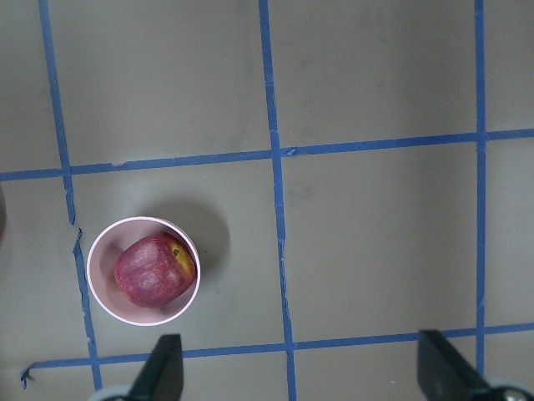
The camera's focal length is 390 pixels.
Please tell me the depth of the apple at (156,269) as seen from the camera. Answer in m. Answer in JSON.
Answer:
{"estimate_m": 0.405}
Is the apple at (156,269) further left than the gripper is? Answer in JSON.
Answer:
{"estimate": true}
